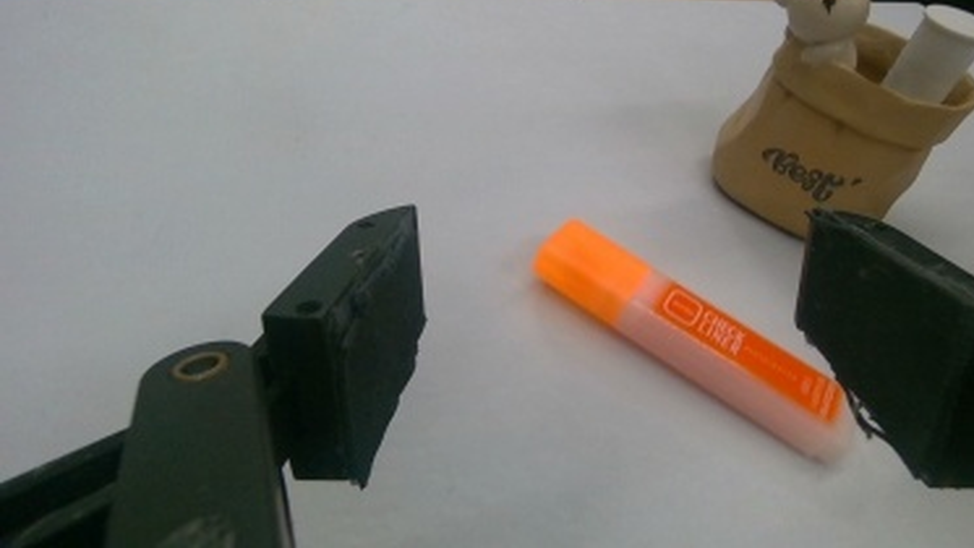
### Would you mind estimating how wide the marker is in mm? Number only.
25

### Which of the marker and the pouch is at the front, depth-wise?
marker

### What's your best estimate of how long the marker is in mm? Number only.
114

